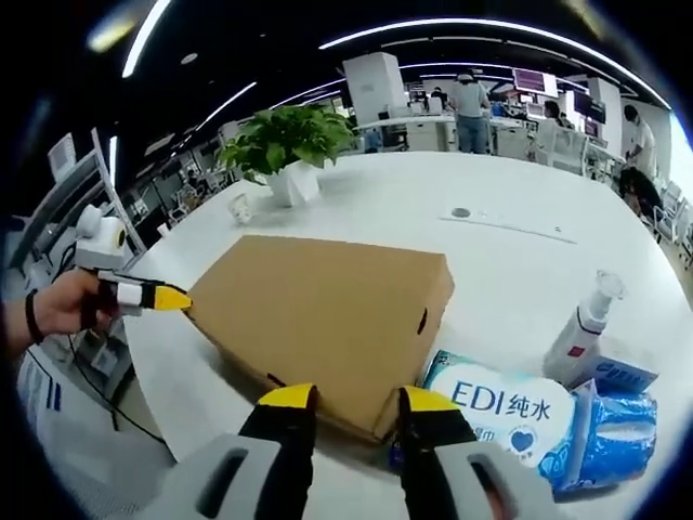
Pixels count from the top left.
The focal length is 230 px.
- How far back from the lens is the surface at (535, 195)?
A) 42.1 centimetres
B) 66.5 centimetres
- A)
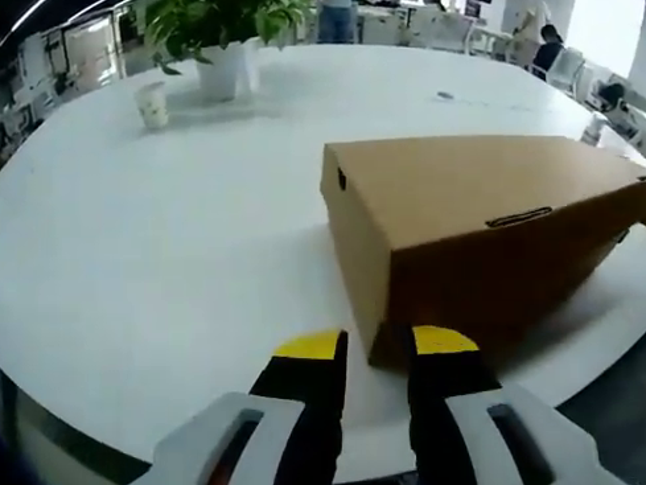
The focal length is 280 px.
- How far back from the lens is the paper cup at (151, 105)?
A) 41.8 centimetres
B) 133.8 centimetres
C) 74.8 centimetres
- A)
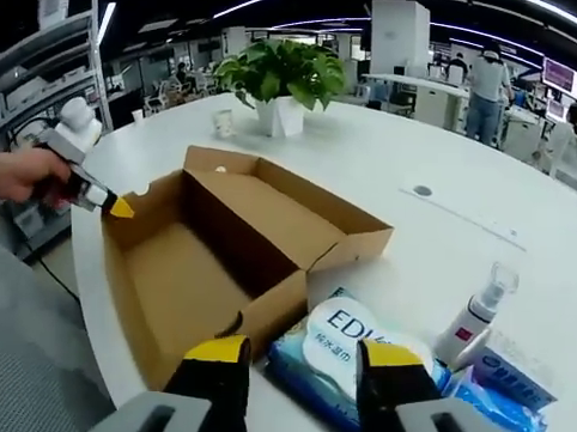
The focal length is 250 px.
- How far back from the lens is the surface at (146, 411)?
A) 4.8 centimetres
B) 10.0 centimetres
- A)
